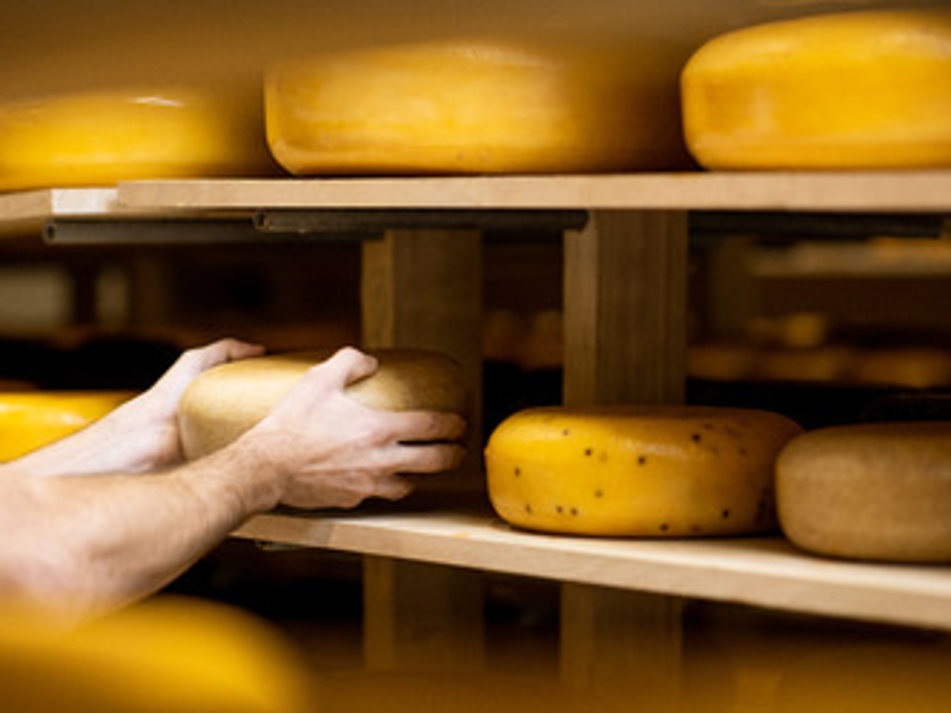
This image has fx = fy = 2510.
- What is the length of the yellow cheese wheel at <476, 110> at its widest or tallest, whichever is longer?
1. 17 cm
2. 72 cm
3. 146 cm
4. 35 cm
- 4.
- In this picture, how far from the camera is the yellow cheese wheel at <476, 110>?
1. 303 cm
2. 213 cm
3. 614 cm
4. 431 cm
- 2.
